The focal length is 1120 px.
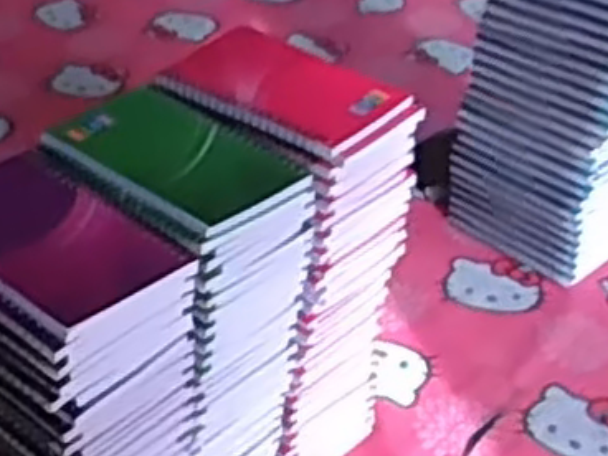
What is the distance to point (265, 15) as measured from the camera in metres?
1.404

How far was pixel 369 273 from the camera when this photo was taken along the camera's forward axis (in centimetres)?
72.6

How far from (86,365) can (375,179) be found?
235 mm

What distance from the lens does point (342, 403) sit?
2.586 ft

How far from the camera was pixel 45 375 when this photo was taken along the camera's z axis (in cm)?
50.1

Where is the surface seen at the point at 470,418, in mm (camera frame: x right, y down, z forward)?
(124, 145, 862)

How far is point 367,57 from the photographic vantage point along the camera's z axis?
133.7 cm

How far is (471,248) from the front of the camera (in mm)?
1034

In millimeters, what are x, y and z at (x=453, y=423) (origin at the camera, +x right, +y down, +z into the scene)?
(111, 147, 857)

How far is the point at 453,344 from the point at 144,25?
630mm

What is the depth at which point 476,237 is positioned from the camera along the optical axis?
1.039m

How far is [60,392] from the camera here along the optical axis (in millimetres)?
502

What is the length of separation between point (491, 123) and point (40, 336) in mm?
584

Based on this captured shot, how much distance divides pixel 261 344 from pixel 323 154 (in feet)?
0.395

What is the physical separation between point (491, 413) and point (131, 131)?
0.396m

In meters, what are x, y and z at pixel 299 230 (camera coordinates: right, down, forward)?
(-0.003, 0.001, 0.621)

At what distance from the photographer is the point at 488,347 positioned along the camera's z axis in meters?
0.931
